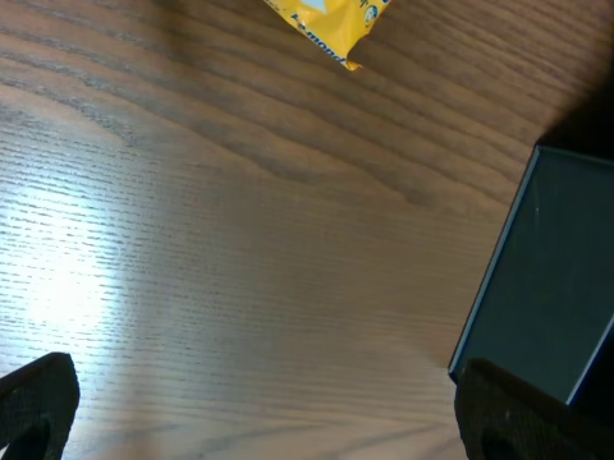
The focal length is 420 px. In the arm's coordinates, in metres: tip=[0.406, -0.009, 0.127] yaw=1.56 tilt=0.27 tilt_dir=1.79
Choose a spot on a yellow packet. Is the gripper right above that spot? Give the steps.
Yellow packet: pixel (335, 21)
Going straight down, the gripper lands at: (195, 196)
Gap right in the picture ≈ 0.061 m
Gap up in the picture ≈ 0.084 m
Picture right, in the arm's axes = (cos(yaw), sin(yaw)) = (cos(1.56), sin(1.56)) = (0.011, 1.000)
Picture up, in the arm's axes = (-sin(yaw), cos(yaw)) = (-1.000, 0.011)
Move = gap right × picture right + gap up × picture up = 0.061 × (0.011, 1.000) + 0.084 × (-1.000, 0.011) = (-0.083, 0.062) m
New position = tip + move = (0.406, -0.009) + (-0.083, 0.062) = (0.323, 0.053) m
Length of the move = √((-0.083)² + 0.062²) = 0.104 m
Lined up (within 0.02 m)? 0.104 ≥ 0.02, so no
